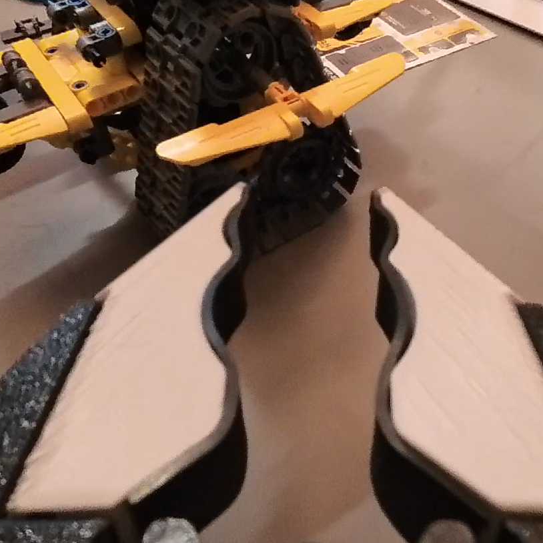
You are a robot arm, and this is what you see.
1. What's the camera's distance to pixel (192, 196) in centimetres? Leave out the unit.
22.3
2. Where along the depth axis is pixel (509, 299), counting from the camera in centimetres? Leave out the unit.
9.1
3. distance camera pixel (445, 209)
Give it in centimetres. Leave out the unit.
25.7
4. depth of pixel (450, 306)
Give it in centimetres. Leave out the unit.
9.1
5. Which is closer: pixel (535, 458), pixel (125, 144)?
pixel (535, 458)
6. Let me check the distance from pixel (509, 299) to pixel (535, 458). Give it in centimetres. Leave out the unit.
3.2
